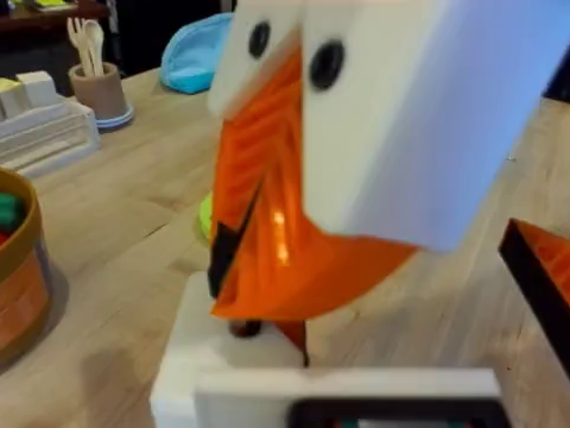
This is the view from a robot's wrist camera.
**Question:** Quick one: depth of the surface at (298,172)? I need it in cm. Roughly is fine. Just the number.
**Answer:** 12

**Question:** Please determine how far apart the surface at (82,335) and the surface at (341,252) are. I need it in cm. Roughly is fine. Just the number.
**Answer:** 29

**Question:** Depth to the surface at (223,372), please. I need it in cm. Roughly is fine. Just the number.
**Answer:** 10

